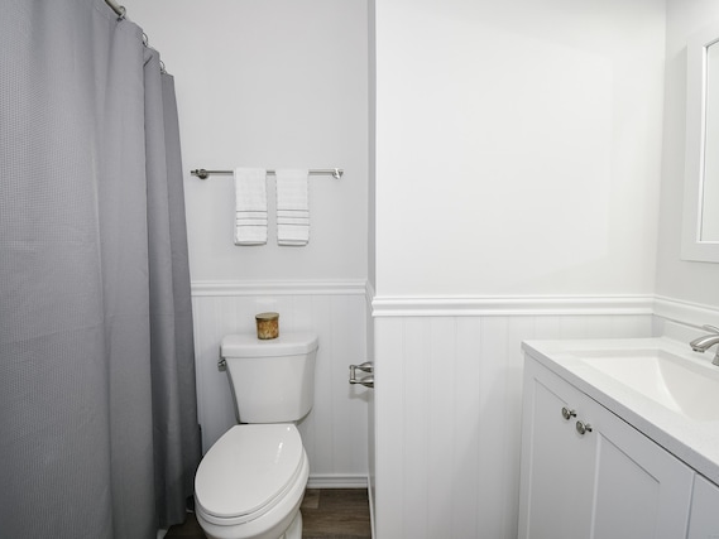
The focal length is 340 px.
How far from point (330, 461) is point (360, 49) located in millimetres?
1996

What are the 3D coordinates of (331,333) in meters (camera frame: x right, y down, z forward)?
(-0.14, 0.32, 1.66)

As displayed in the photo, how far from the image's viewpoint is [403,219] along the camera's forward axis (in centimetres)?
116

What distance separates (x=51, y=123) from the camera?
840mm

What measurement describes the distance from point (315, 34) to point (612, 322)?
5.59 feet

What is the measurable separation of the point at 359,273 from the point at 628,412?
3.74 feet

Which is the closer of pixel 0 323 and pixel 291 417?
pixel 0 323

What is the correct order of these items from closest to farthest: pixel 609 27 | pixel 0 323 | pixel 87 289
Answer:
1. pixel 0 323
2. pixel 87 289
3. pixel 609 27

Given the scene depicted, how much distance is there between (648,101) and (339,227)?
1220mm

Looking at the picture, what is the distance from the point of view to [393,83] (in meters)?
1.12

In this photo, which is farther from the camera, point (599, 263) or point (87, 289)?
point (599, 263)

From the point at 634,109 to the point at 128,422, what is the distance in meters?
2.00

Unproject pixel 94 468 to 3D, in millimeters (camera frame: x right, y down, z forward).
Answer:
(-725, 544, 901)

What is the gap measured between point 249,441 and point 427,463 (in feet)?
2.17

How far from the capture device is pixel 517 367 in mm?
1214

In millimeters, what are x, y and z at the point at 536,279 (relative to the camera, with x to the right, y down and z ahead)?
(611, 35, 1203)

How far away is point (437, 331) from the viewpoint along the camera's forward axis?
1192 mm

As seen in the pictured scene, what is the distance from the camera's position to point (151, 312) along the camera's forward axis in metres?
1.30

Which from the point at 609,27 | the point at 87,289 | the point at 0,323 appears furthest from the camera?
the point at 609,27

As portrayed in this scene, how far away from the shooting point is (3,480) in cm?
73

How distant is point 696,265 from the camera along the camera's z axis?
108 centimetres

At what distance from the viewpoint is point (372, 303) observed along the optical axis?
117 centimetres

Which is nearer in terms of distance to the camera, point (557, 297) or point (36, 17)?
point (36, 17)
